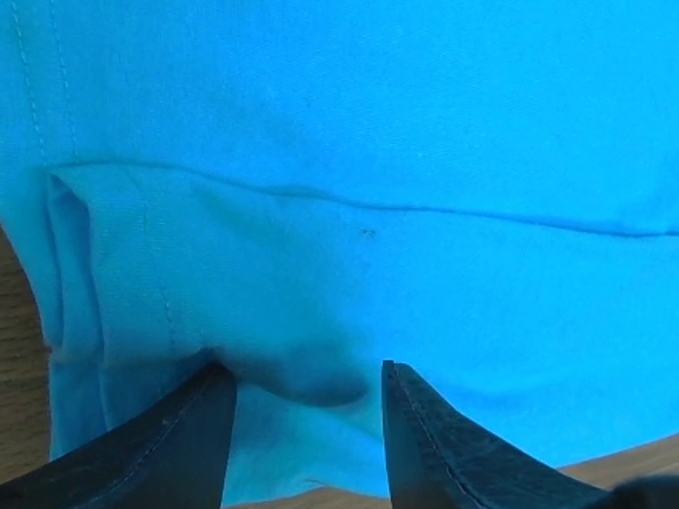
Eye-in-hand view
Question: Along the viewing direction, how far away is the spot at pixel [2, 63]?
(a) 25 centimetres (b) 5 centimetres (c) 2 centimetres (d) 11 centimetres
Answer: d

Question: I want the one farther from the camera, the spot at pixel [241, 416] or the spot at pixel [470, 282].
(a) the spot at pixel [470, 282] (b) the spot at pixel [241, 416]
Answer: a

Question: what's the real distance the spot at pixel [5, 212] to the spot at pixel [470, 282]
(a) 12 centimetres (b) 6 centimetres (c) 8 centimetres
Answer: a

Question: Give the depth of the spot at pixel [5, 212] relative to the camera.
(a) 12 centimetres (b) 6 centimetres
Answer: a

